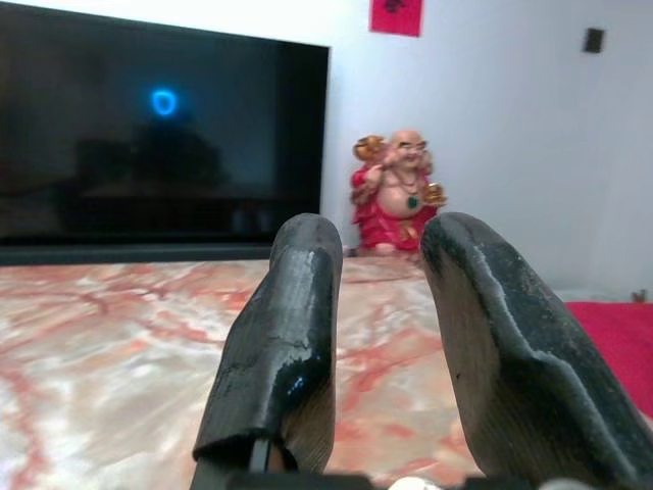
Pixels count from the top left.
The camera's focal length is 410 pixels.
Q1. Distance of the surface at (97, 399) from the lens? In metres, please.
A1. about 0.398 m

Q2. From this vantage point, how far off is the surface at (116, 453)? In metres, please.
A2. about 0.336 m

Q3. distance camera the surface at (337, 276)
In metres, please.
A3. about 0.080 m

Q4. Identify the one closer to the camera: the surface at (88, 409) or the surface at (348, 341).
A4. the surface at (88, 409)

Q5. Need depth of the surface at (104, 344) from the camera. In metres, please.
A5. about 0.494 m

Q6. What's the camera's distance to the surface at (139, 377)? In metres, please.
A6. about 0.438 m

Q7. What is the direct line distance between the surface at (104, 344) and the surface at (139, 377)? In metres, please.
A7. about 0.091 m

